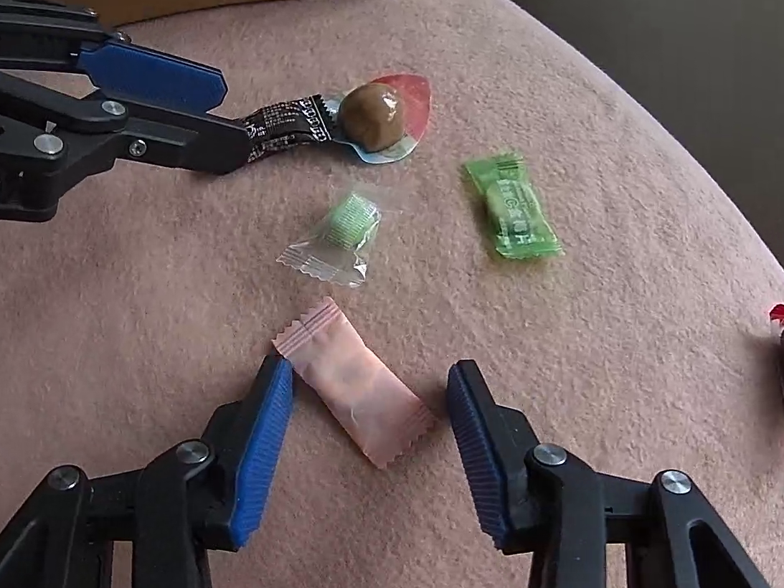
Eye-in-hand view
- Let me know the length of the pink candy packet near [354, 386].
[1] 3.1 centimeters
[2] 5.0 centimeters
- 2
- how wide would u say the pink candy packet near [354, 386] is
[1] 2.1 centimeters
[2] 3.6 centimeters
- 1
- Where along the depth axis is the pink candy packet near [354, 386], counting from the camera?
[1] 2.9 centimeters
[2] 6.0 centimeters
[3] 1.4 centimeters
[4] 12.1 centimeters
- 4
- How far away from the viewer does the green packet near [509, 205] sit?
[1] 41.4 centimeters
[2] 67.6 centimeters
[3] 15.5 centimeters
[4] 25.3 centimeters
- 3
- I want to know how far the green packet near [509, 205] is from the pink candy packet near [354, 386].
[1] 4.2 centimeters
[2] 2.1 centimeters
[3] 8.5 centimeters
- 3
